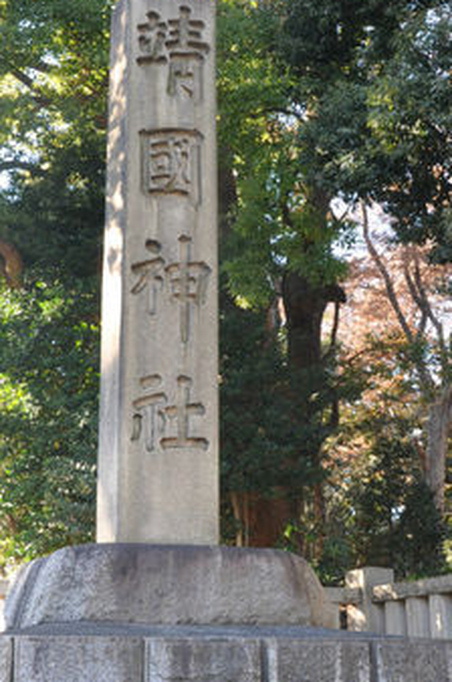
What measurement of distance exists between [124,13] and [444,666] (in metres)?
3.86

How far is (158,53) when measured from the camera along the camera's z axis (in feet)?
18.4

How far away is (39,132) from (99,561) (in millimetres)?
9979

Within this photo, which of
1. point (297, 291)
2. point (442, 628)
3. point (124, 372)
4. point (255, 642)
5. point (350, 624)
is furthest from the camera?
point (297, 291)

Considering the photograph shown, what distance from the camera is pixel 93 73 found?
13235 millimetres

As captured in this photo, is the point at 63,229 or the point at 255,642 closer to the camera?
the point at 255,642

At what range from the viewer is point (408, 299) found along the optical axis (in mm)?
18409

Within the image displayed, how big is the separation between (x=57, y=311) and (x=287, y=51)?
14.6ft

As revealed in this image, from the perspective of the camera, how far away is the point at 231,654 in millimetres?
3832

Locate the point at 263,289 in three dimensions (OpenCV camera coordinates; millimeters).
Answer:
(445, -614, 12062)

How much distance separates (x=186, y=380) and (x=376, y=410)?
1132 centimetres

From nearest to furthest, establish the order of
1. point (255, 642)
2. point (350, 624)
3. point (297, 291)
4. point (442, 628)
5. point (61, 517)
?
point (255, 642)
point (442, 628)
point (350, 624)
point (61, 517)
point (297, 291)

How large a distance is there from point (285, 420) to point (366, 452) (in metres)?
3.66

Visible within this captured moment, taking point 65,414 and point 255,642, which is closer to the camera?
point 255,642

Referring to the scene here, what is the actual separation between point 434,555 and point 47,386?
5641 mm

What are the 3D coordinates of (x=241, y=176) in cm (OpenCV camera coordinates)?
(20, -213, 1308)

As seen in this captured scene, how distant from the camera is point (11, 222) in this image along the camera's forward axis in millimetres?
13396

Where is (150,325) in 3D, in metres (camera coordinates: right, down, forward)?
(-0.38, -0.08, 5.15)

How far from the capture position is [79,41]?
41.1 feet

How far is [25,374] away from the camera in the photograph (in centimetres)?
1301

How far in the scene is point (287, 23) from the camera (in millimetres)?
10864

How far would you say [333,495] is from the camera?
630 inches

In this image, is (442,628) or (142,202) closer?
(142,202)
